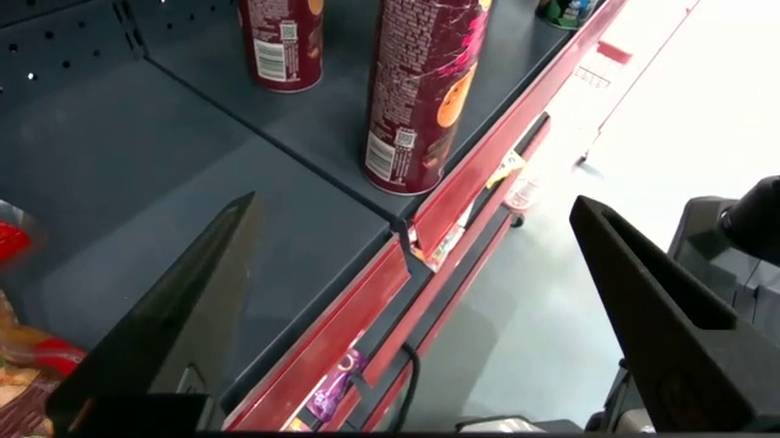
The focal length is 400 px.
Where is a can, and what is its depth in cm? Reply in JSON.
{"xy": [432, 29], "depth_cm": 21.4}
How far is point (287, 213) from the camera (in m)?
0.285
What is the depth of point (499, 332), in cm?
127.0
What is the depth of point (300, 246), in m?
0.270
